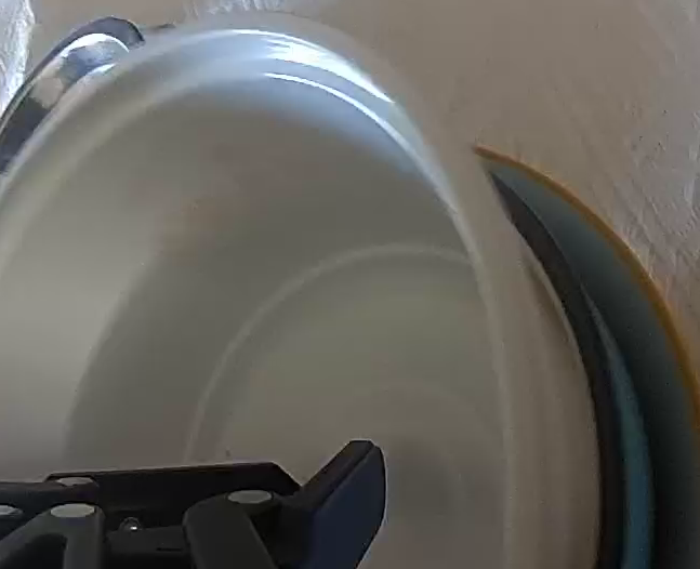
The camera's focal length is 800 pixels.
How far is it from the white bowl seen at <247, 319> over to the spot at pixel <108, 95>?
5.5 centimeters

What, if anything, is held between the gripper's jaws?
Nothing visible

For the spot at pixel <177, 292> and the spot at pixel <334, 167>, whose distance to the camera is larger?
the spot at pixel <177, 292>

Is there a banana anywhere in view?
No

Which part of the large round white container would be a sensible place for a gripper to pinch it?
Its rim

